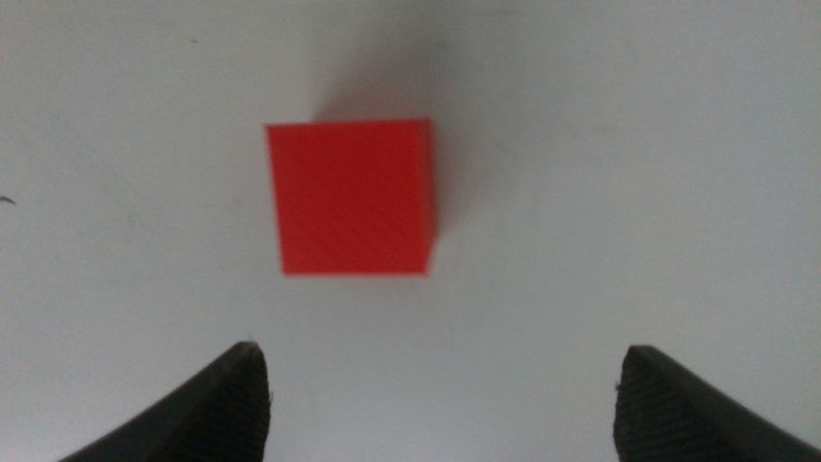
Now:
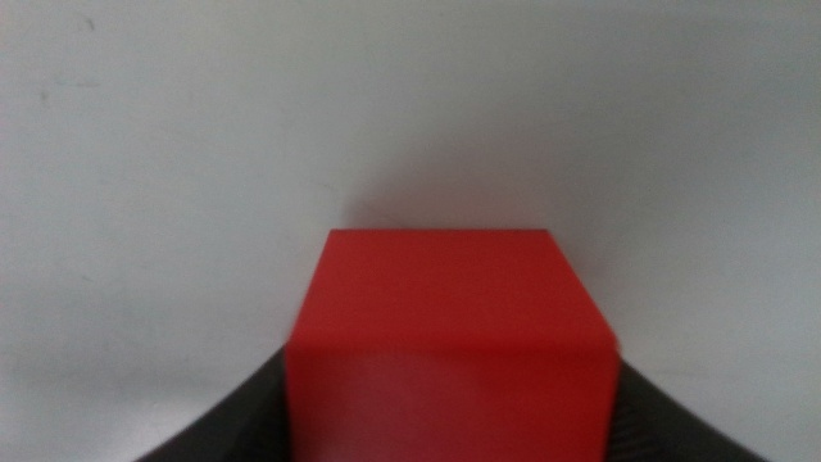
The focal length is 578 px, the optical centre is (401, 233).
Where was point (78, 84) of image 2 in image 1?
out of view
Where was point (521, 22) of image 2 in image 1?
out of view
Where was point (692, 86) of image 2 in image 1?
out of view
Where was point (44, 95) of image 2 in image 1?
out of view
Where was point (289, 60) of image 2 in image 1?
out of view
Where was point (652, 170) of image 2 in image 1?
out of view
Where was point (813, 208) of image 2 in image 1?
out of view
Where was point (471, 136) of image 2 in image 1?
out of view
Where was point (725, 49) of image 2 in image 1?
out of view
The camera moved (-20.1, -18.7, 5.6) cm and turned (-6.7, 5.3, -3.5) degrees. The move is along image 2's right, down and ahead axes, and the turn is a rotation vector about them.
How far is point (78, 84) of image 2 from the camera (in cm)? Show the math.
Same point in image 1: out of view, so can't triangulate
Depth ~ 12.6 cm
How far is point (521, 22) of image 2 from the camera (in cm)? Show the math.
Same point in image 1: out of view, so can't triangulate
Depth ~ 12.1 cm
